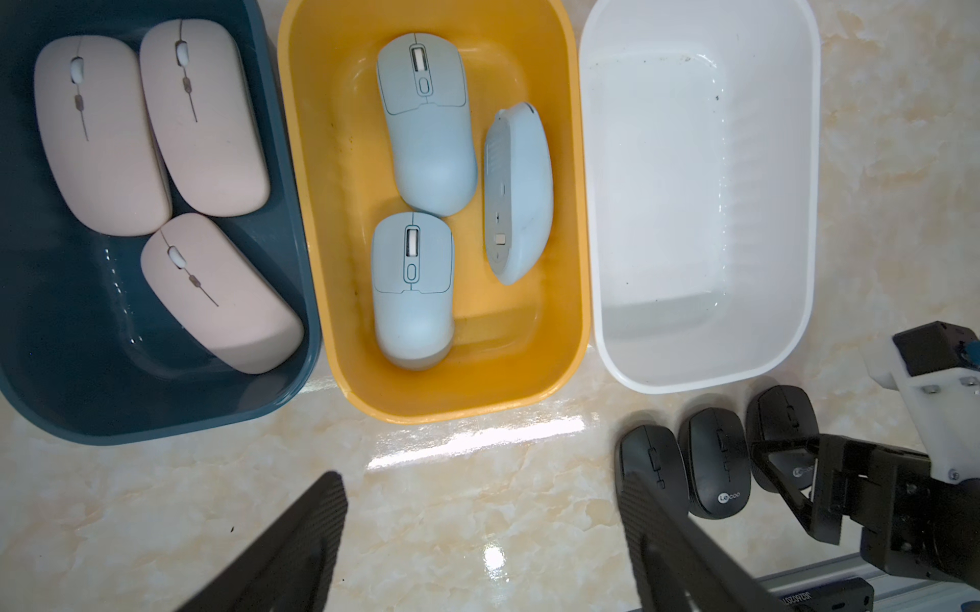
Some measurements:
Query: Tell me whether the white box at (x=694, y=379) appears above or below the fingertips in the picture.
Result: above
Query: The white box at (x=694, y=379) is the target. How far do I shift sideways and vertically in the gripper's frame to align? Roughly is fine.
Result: right by 15 centimeters, then down by 7 centimeters
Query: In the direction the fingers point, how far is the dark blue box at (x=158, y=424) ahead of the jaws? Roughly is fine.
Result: 8 centimeters
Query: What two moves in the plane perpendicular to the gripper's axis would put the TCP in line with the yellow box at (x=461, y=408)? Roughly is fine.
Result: left by 2 centimeters, then down by 7 centimeters
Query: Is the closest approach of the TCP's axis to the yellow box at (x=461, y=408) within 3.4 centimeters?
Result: no
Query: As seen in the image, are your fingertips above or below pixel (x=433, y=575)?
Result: above
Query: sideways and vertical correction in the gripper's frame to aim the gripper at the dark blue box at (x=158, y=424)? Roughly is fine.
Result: left by 19 centimeters, then down by 6 centimeters
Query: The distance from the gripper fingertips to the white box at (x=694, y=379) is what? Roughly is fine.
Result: 20 centimeters
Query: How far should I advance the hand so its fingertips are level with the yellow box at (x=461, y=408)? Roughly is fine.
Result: 10 centimeters
